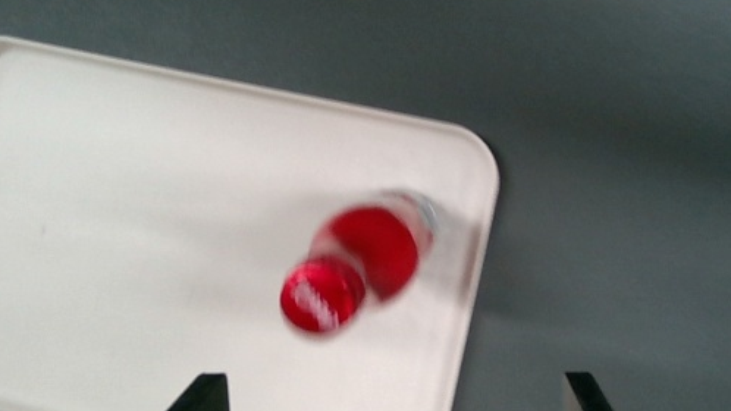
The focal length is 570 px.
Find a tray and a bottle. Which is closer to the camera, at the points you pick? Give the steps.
Tray: at (135, 204), depth ≈ 39.6 cm
Bottle: at (367, 251), depth ≈ 26.5 cm
Depths: 26.5 < 39.6
Closer to the camera: bottle
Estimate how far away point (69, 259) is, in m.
0.402
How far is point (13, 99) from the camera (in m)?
0.398
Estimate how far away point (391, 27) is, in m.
0.375
